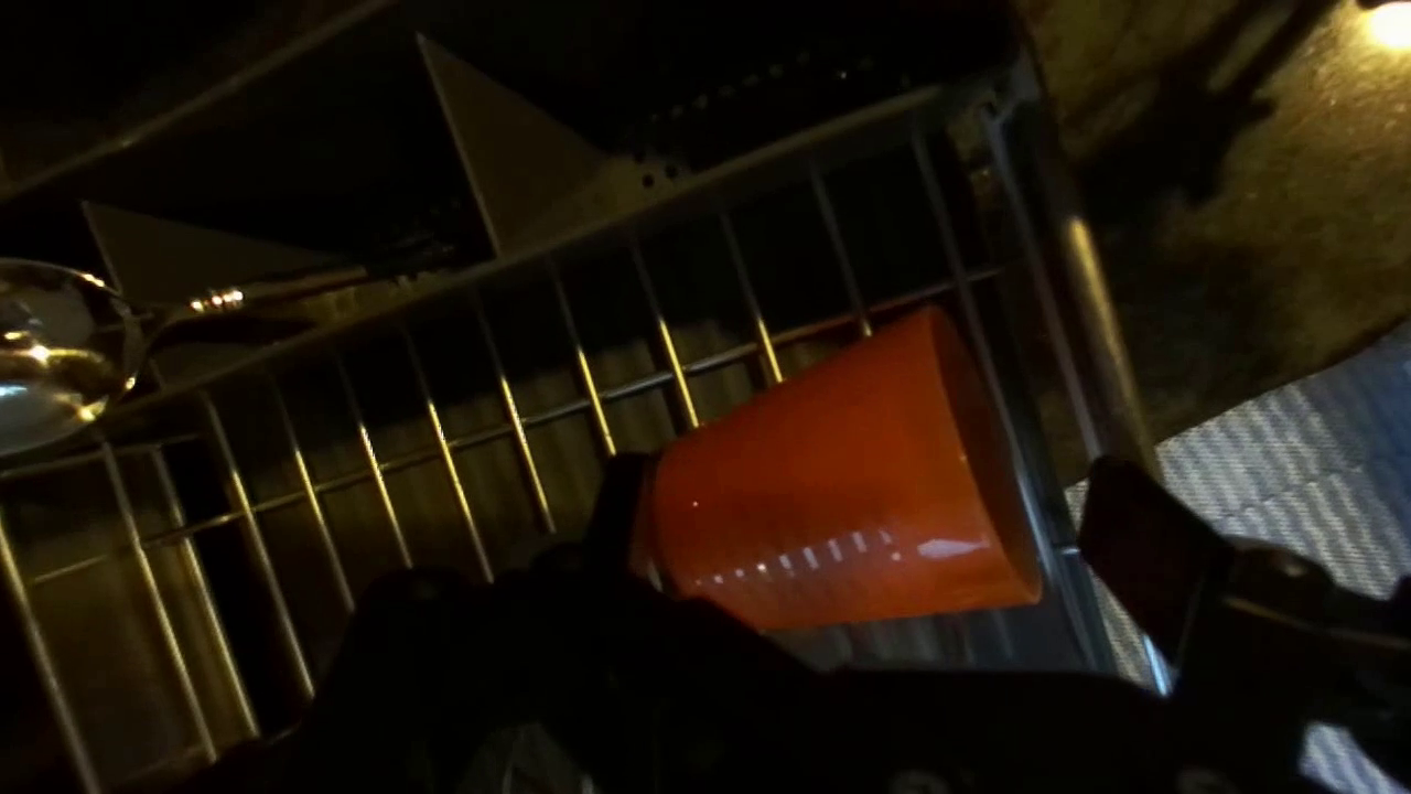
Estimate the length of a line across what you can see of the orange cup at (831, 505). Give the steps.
Actual size ≈ 6.3 cm
Endpoints: (773, 388), (888, 618)
Apparent size = √((888 − 773)² + (618 − 388)²) = 257 px
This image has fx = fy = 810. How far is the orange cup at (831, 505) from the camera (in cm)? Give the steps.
Depth = focal length × actual size ÷ apparent size = 810 × 6.3 ÷ 257 = 19.9 cm
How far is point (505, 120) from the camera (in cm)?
18.2
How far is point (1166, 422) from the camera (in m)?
0.271
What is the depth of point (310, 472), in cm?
30.0
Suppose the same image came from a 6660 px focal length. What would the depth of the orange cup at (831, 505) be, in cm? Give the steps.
Depth = focal length × actual size ÷ apparent size = 6660 × 6.3 ÷ 257 = 163.3 cm
